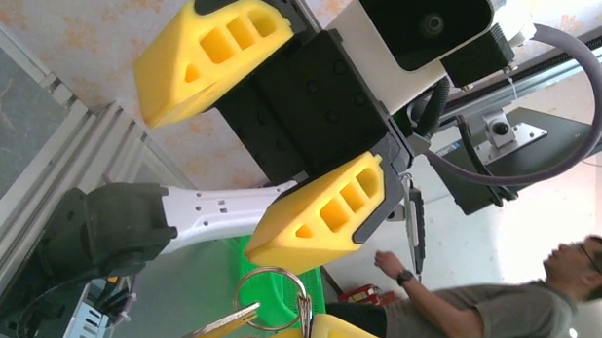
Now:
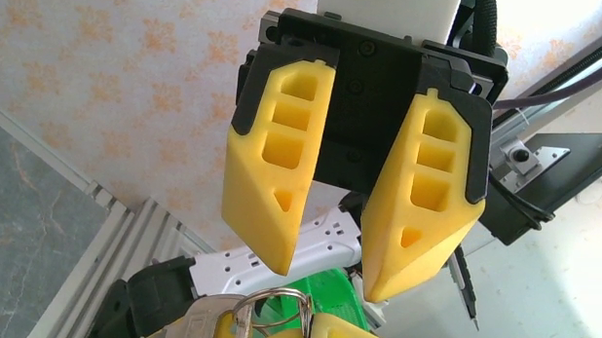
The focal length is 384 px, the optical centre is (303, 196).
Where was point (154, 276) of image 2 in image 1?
[119, 196]
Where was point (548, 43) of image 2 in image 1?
[560, 17]
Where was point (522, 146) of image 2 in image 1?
[504, 119]
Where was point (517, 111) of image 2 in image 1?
[509, 83]
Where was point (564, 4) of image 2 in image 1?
out of view
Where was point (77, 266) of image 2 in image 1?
[28, 167]
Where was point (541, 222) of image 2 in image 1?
[503, 200]
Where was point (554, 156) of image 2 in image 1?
[531, 135]
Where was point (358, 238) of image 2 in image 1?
hidden
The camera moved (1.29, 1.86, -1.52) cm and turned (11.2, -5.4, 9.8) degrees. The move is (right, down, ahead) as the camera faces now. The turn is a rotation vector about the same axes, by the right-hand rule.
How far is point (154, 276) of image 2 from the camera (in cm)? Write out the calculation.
Match in image 1: (119, 196)
Lens distortion: small
Without the rotation = (119, 196) rotated by (-11.2, 5.4, -9.8) degrees = (166, 298)
Shift in y = 298 - 276 = 22 px
Pixels from centre = 298 - 196 = 102 px
Depth = (focal length * move down - pixels from centre * move ahead) / shift = (384 * 1.86 - 102 * (-1.52)) / 22 = (714.24 - (-155.04)) / 22 = 869.28 / 22 = 39.5 cm
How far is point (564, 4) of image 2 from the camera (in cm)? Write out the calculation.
Match in image 1: out of view, so can't triangulate
Depth by eye ~ 60.9 cm
